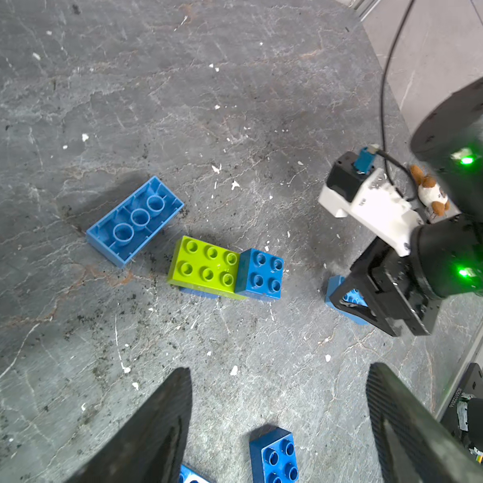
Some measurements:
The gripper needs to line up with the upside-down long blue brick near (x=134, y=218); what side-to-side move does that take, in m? Something like 0.109 meters left.
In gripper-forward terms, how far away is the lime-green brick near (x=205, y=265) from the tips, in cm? Looks like 10.9 centimeters.
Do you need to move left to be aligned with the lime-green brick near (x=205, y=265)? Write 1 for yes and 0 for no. 1
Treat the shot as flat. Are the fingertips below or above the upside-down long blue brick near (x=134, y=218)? In the shot, the fingertips are below the upside-down long blue brick near (x=134, y=218).
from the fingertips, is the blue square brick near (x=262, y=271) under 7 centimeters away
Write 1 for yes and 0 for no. 0
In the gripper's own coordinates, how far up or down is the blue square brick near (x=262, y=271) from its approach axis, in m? Move 0.033 meters down.
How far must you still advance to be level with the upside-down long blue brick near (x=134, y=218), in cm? Something like 12.3 centimeters.
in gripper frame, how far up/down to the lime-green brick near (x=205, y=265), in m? Move the gripper 0.026 meters down.
